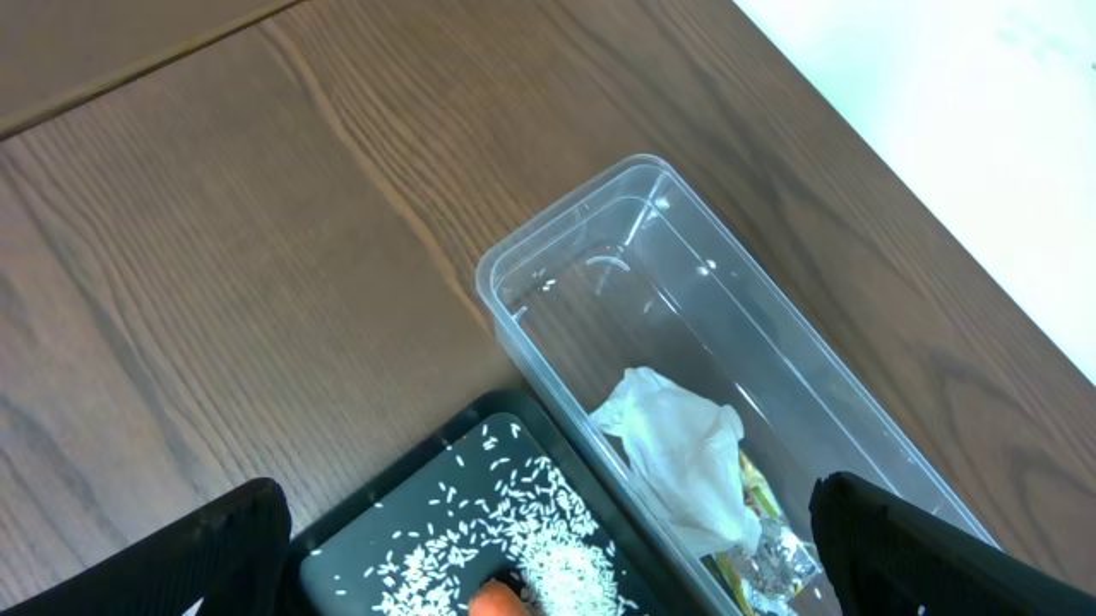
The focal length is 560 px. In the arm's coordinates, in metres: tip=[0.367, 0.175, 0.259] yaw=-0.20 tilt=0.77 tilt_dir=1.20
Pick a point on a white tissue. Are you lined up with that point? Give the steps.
White tissue: at (679, 430)
Going straight down, the gripper lands at: (476, 484)
Offset right in the picture ≈ 0.127 m
Offset up in the picture ≈ 0.035 m
Picture right, in the arm's axes = (cos(yaw), sin(yaw)) = (cos(-0.20), sin(-0.20)) = (0.980, -0.199)
Picture up, in the arm's axes = (-sin(yaw), cos(yaw)) = (0.199, 0.980)
Move = offset right · picture right + offset up · picture up = 0.127 · (0.980, -0.199) + 0.035 · (0.199, 0.980) = (0.131, 0.009) m
New position = tip + move = (0.367, 0.175) + (0.131, 0.009) = (0.498, 0.184) m
Length of the move = √(0.131² + 0.009²) = 0.131 m
Lined up (within 0.02 m)? 0.131 ≥ 0.02, so no
